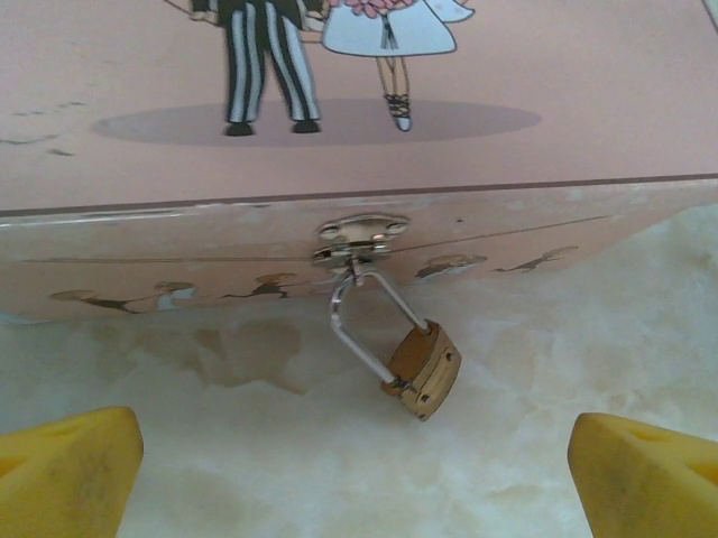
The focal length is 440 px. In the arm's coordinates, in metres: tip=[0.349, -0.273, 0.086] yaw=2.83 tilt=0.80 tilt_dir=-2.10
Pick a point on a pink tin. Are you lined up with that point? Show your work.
Pink tin: at (527, 79)
Where the gripper would land if lowered vertically: (310, 428)
Gap right in the image ≈ 0.043 m
Gap up in the image ≈ 0.088 m
Image right, in the arm's axes = (cos(yaw), sin(yaw)) = (cos(2.83), sin(2.83)) = (-0.952, 0.307)
Image up, in the arm's axes = (-sin(yaw), cos(yaw)) = (-0.307, -0.952)
Move = gap right × image right + gap up × image up = 0.043 × (-0.952, 0.307) + 0.088 × (-0.307, -0.952) = (-0.068, -0.071) m
Target = tip + move = (0.349, -0.273) + (-0.068, -0.071) = (0.281, -0.344) m
Length of the move = √((-0.068)² + (-0.071)²) = 0.098 m
Lined up (within 0.02 m)? 0.098 ≥ 0.02, so no
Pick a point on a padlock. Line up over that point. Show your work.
Padlock: at (426, 368)
Where the gripper would land if lowered vertically: (310, 428)
Gap right in the image ≈ 0.036 m
Gap up in the image ≈ 0.020 m
Image right, in the arm's axes = (cos(yaw), sin(yaw)) = (cos(2.83), sin(2.83)) = (-0.952, 0.307)
Image up, in the arm's axes = (-sin(yaw), cos(yaw)) = (-0.307, -0.952)
Move = gap right × image right + gap up × image up = 0.036 × (-0.952, 0.307) + 0.020 × (-0.307, -0.952) = (-0.040, -0.008) m
Target = tip + move = (0.349, -0.273) + (-0.040, -0.008) = (0.309, -0.281) m
Length of the move = √((-0.040)² + (-0.008)²) = 0.041 m
Lined up before moving (within 0.02 m)? 0.041 ≥ 0.02, so no
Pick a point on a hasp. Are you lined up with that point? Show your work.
Hasp: at (359, 233)
Where the gripper would land if lowered vertically: (310, 428)
Gap right in the image ≈ 0.001 m
Gap up in the image ≈ 0.046 m
Image right, in the arm's axes = (cos(yaw), sin(yaw)) = (cos(2.83), sin(2.83)) = (-0.952, 0.307)
Image up, in the arm's axes = (-sin(yaw), cos(yaw)) = (-0.307, -0.952)
Move = gap right × image right + gap up × image up = 0.001 × (-0.952, 0.307) + 0.046 × (-0.307, -0.952) = (-0.015, -0.043) m
Target = tip + move = (0.349, -0.273) + (-0.015, -0.043) = (0.334, -0.316) m
Length of the move = √((-0.015)² + (-0.043)²) = 0.046 m
Lined up (within 0.02 m)? 0.046 ≥ 0.02, so no
